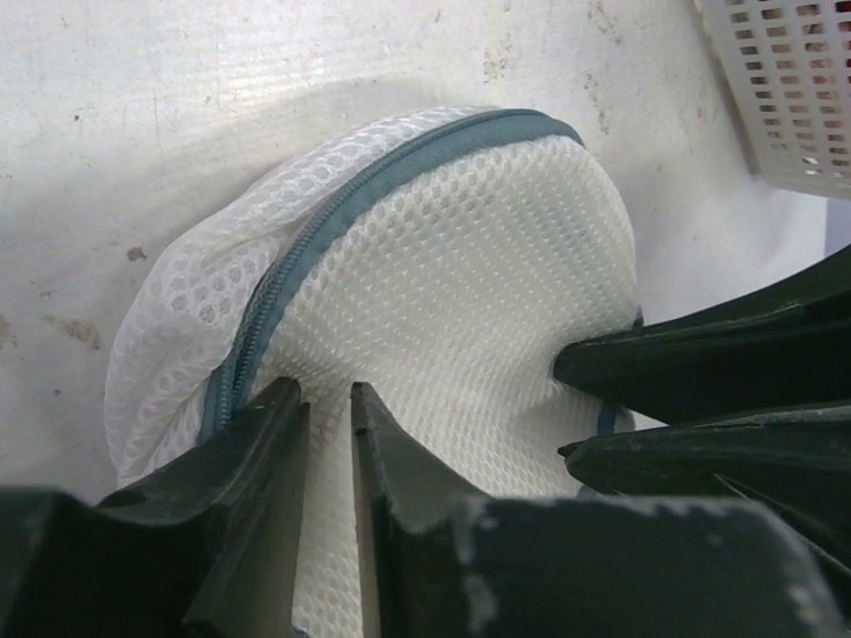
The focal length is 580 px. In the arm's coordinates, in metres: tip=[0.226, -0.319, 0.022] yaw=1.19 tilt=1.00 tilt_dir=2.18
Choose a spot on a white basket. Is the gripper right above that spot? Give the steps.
White basket: at (813, 56)
Spot straight below the gripper: (322, 391)
Gap right in the image ≈ 0.252 m
Gap up in the image ≈ 0.129 m
Image right, in the arm's axes = (cos(yaw), sin(yaw)) = (cos(1.19), sin(1.19)) = (0.372, 0.928)
Image up, in the arm's axes = (-sin(yaw), cos(yaw)) = (-0.928, 0.372)
Move = gap right × image right + gap up × image up = 0.252 × (0.372, 0.928) + 0.129 × (-0.928, 0.372) = (-0.026, 0.282) m
New position = tip + move = (0.226, -0.319) + (-0.026, 0.282) = (0.200, -0.037) m
Length of the move = √((-0.026)² + 0.282²) = 0.283 m
Lined up (within 0.02 m)? 0.283 ≥ 0.02, so no
